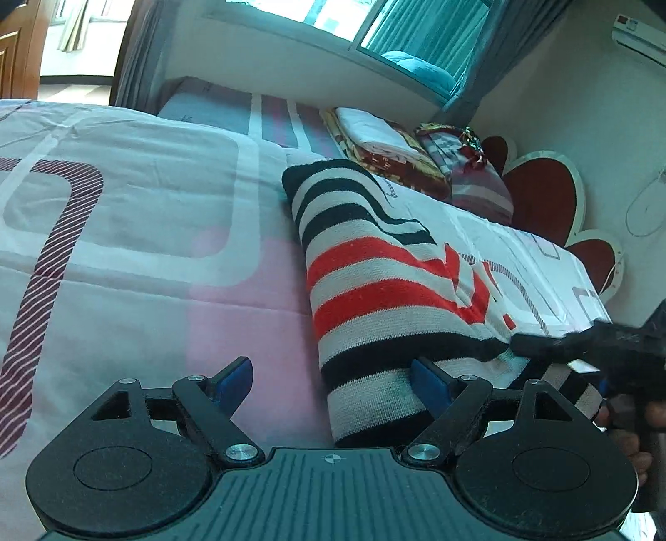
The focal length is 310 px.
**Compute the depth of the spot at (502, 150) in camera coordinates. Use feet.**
It's about 5.8 ft away.

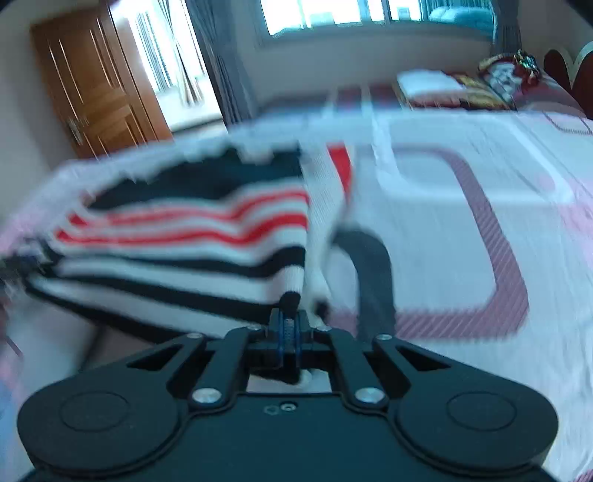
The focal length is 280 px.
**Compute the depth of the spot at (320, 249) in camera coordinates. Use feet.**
It's about 0.7 ft away.

